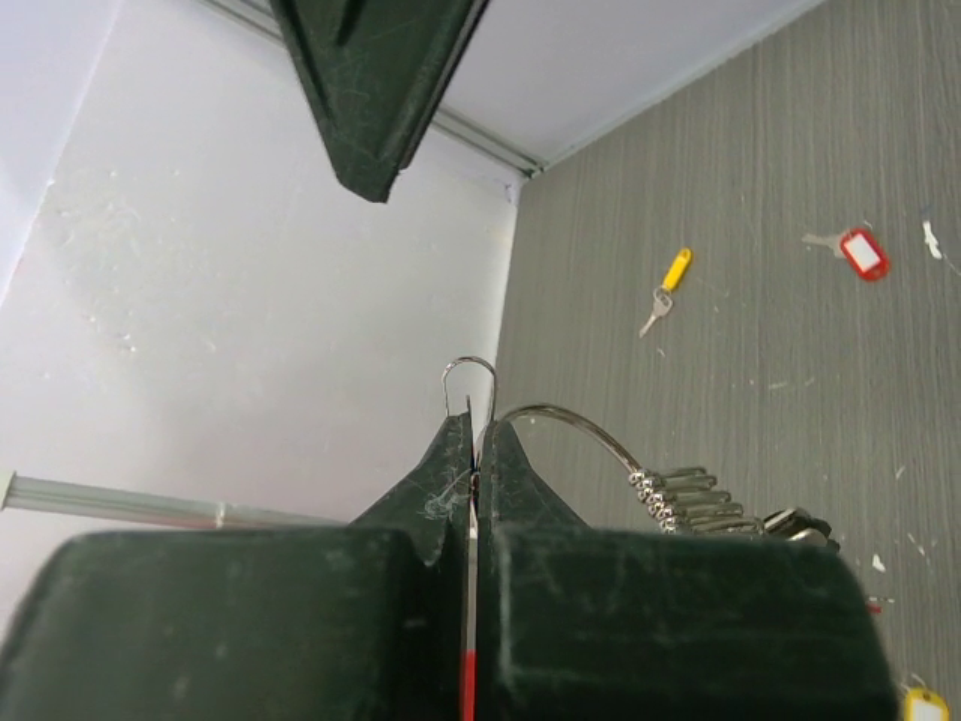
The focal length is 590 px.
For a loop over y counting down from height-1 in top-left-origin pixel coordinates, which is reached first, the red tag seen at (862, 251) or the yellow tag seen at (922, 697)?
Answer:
the yellow tag
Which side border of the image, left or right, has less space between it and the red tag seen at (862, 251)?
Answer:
right
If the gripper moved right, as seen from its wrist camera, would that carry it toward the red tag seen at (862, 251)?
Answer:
yes
